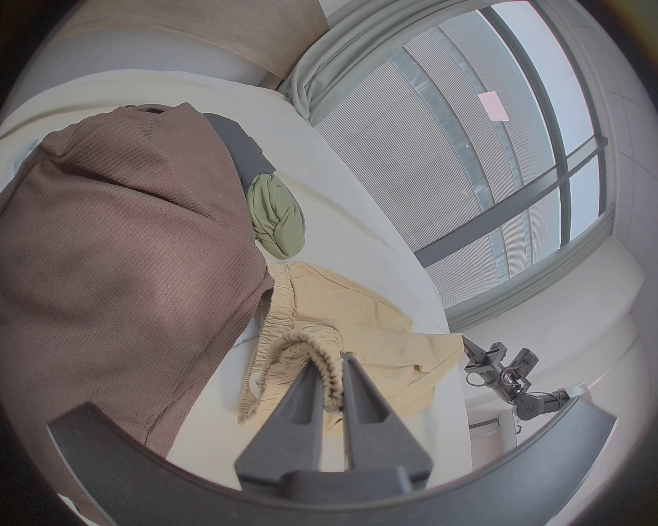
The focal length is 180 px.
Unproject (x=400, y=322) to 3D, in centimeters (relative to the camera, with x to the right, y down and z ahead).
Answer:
(17.9, 14.8, 41.6)

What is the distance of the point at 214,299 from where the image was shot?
11.9 cm

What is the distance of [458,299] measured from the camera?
157.2 cm

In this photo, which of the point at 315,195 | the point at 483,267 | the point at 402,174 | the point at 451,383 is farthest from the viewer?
the point at 483,267

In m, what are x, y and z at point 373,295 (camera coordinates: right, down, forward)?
(0.096, 0.067, 0.375)

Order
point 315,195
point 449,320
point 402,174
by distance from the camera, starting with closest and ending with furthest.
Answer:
point 315,195
point 402,174
point 449,320

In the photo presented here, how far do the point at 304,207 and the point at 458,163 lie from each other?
1.249 m

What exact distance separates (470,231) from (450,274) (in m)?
0.432

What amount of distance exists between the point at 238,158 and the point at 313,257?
0.609ft

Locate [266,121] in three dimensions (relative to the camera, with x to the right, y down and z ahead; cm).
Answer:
(-17.9, -41.3, 41.4)

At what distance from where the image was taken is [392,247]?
30.32 inches

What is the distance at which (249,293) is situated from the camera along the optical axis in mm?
144

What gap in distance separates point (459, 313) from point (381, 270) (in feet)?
5.520

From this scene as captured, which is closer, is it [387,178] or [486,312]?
[387,178]

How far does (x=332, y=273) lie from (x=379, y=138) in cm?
108.2

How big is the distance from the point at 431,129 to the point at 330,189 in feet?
3.159

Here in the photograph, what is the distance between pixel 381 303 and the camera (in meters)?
0.388

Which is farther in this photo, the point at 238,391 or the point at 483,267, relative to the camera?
the point at 483,267

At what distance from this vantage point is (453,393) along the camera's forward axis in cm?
58.8

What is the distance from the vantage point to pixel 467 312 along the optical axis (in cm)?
153.5

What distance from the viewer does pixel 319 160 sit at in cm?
57.2

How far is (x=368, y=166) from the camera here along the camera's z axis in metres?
1.073

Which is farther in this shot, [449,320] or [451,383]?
[449,320]
